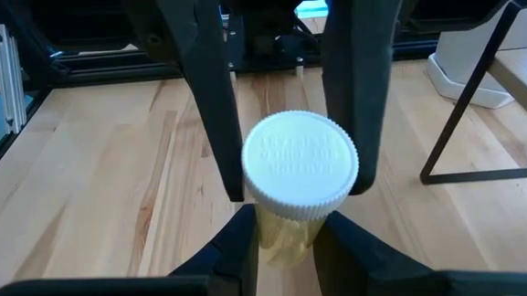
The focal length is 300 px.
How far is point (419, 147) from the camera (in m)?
0.347
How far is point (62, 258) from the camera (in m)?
0.286
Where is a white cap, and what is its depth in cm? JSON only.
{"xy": [300, 153], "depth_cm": 6.6}
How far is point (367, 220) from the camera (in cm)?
29.0
